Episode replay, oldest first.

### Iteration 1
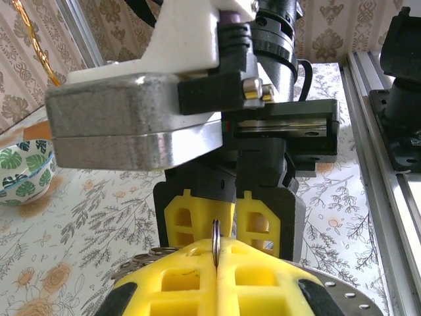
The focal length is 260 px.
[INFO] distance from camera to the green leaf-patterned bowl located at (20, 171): 40.4 centimeters
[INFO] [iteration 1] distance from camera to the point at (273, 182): 10.9 centimeters
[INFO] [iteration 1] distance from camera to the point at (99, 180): 38.5 centimeters

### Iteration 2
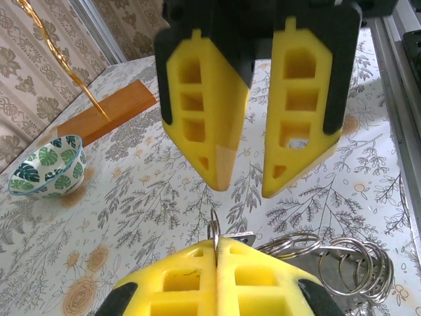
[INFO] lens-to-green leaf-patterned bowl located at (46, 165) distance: 43.4 centimeters
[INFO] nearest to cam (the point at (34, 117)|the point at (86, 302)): the point at (86, 302)
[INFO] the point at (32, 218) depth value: 39.7 centimeters
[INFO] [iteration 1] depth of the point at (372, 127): 37.4 centimeters
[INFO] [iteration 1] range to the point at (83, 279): 26.4 centimeters
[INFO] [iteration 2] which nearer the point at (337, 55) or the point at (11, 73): the point at (337, 55)
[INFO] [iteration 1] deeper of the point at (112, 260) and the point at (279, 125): the point at (112, 260)
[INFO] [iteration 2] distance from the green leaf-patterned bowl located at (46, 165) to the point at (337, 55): 48.2 centimeters
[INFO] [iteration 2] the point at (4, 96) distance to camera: 56.4 centimeters
